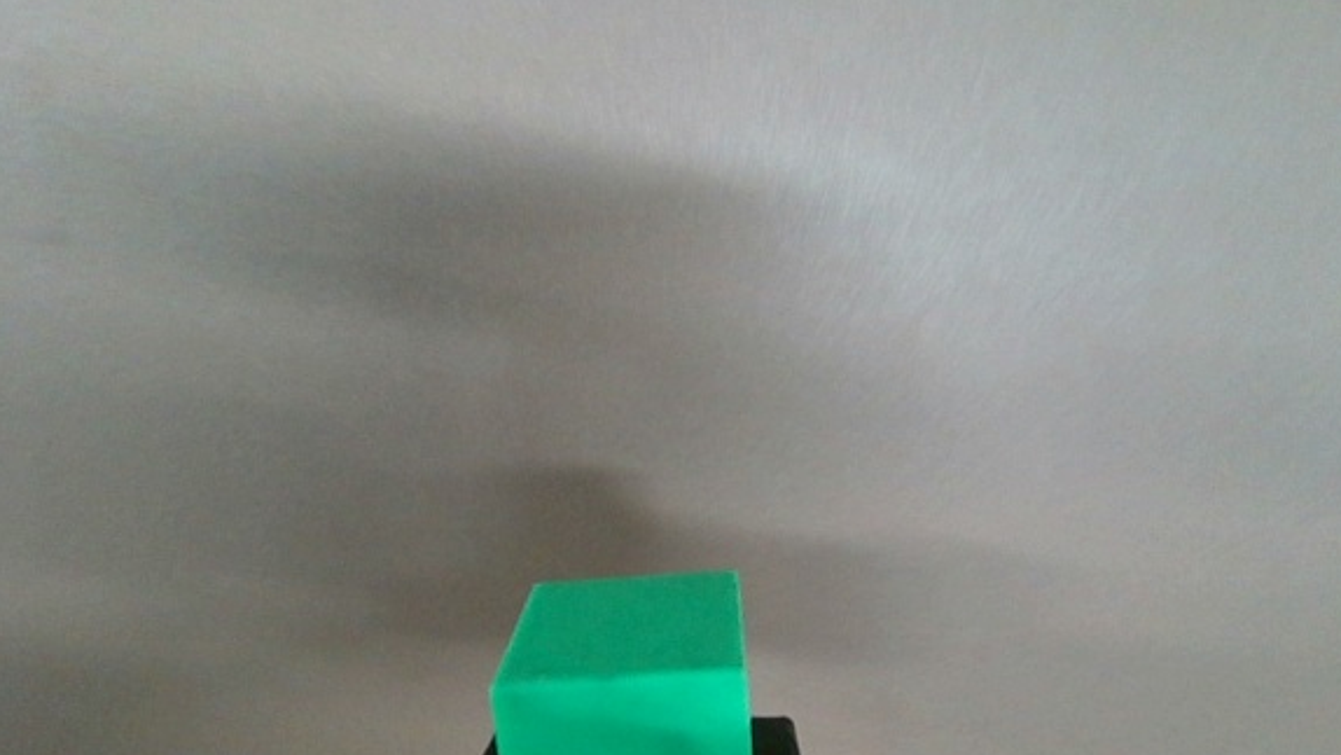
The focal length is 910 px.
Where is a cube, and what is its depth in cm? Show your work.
Pixel: (627, 742)
Endpoints: (496, 744), (747, 727)
Apparent size = √((747 − 496)² + (744 − 727)²) = 252 px
Physical size ≈ 3.5 cm
Depth = focal length × physical size ÷ apparent size = 910 × 3.5 ÷ 252 = 12.6 cm
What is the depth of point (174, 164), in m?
0.20
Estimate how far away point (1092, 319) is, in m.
0.21
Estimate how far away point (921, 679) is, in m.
0.23
